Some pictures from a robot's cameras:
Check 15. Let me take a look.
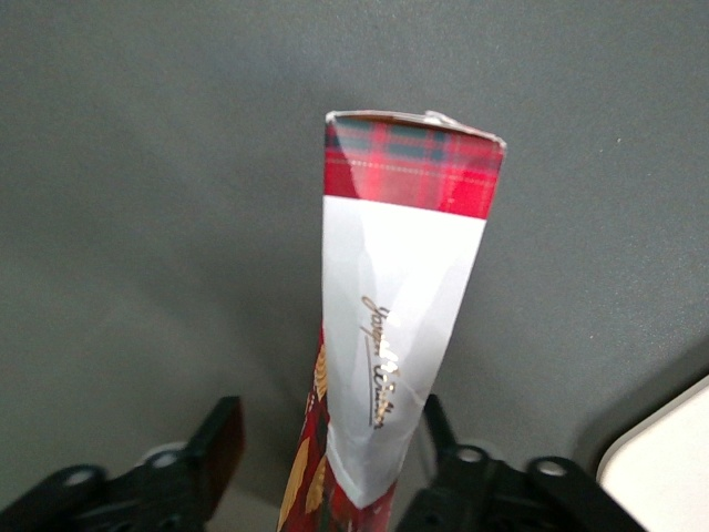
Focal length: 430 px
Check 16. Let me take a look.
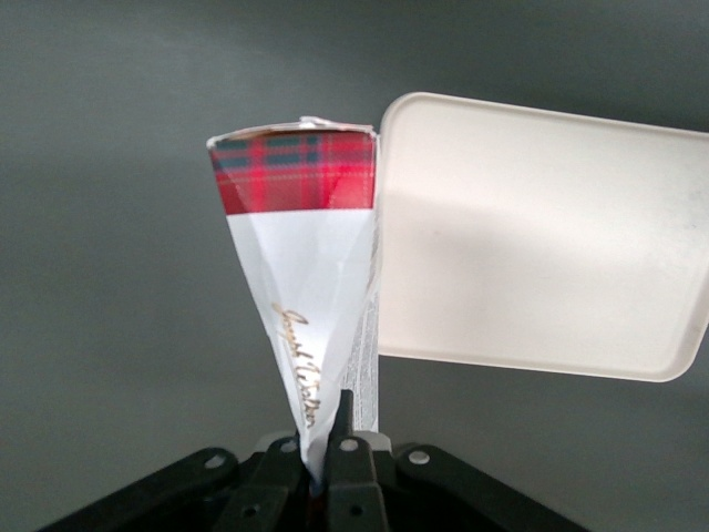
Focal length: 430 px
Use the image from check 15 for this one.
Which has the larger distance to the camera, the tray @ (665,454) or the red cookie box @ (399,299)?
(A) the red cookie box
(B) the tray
(B)

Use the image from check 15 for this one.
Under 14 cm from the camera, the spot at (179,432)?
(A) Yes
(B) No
(B)

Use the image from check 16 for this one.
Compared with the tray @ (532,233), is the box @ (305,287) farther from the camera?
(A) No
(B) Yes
(A)

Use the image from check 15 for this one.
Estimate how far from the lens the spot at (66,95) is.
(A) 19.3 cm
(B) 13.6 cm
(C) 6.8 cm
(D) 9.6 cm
(A)

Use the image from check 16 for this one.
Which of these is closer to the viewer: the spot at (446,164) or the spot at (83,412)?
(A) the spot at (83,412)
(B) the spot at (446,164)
(B)

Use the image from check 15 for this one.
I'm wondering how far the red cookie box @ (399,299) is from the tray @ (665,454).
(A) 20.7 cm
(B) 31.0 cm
(A)

